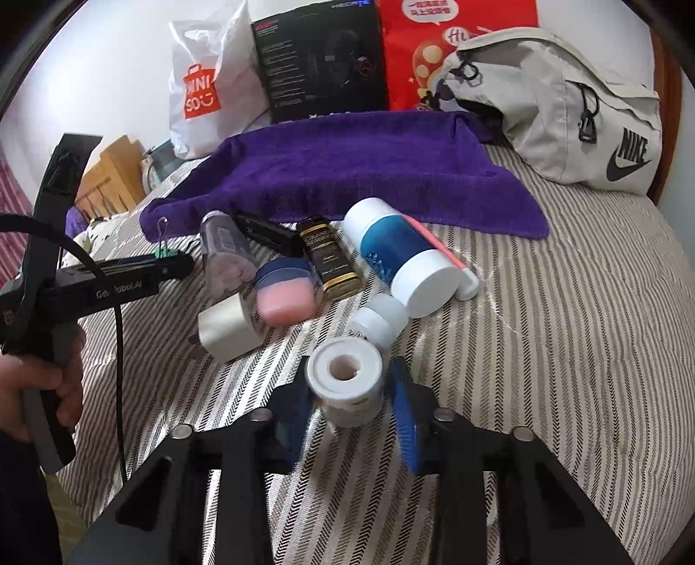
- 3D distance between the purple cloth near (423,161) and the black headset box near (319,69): 25.7 centimeters.
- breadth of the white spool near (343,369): 2.7 centimeters.
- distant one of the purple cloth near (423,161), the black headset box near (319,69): The black headset box.
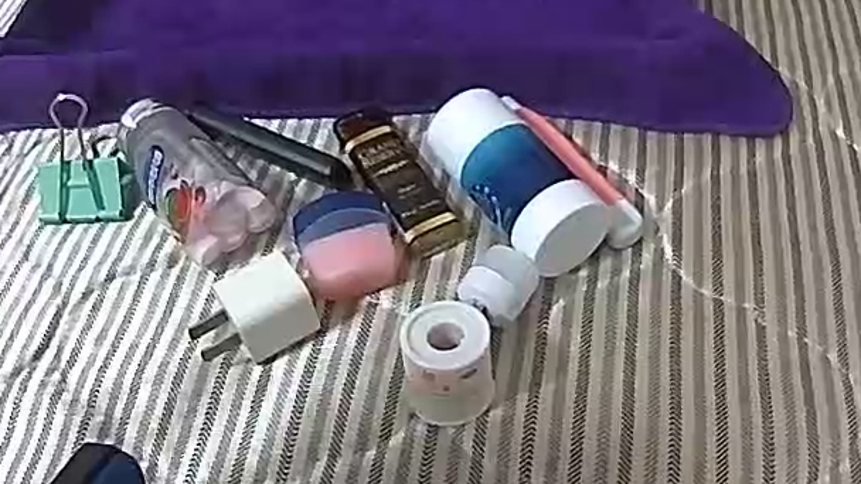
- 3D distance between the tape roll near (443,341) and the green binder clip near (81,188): 18.1 centimeters.
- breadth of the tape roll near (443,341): 2.7 centimeters.
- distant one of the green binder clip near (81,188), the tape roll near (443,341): The green binder clip.
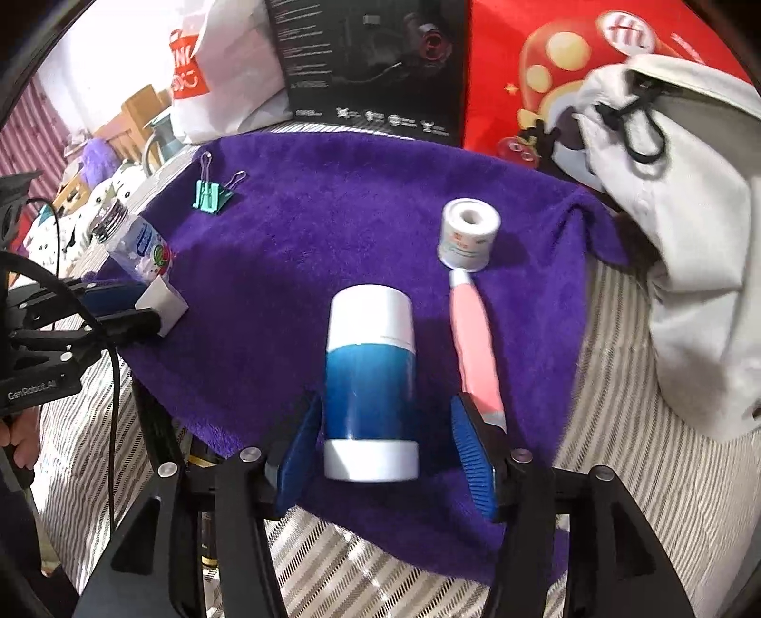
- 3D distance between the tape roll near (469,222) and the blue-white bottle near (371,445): 12.0 centimeters.
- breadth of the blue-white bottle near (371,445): 3.2 centimeters.
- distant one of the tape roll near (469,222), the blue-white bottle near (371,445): The tape roll.
